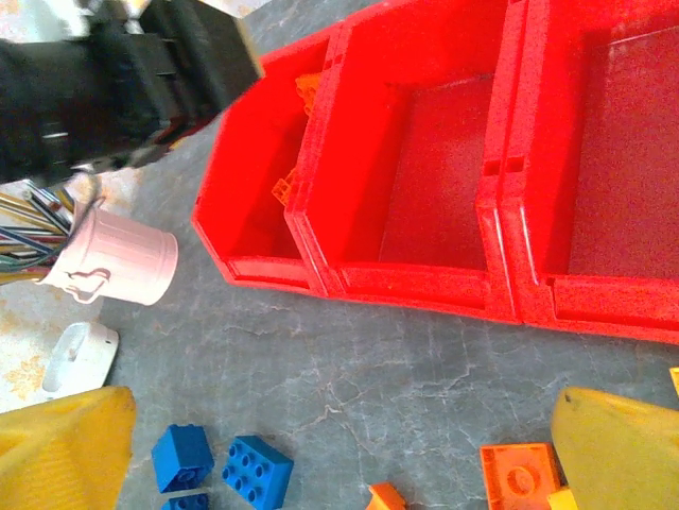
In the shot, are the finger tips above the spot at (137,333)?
no
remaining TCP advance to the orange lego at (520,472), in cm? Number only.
6
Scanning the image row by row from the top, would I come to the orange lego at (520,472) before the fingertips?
no
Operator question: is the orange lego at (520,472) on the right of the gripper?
yes
